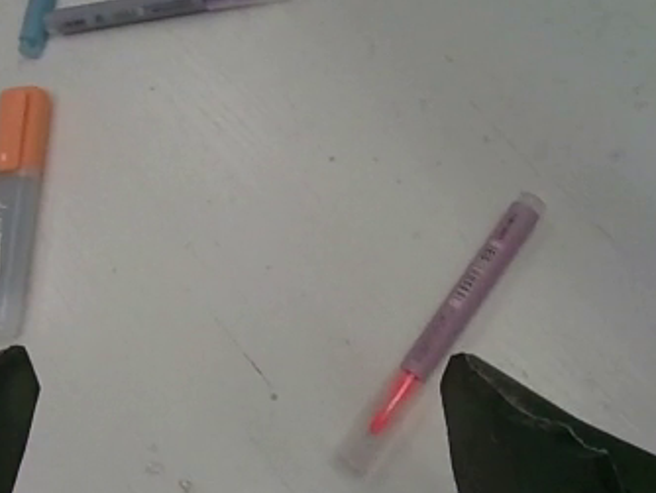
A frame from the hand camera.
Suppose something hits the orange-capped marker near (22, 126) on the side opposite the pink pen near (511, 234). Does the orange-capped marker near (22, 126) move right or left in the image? right
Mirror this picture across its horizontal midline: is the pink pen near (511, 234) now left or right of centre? right
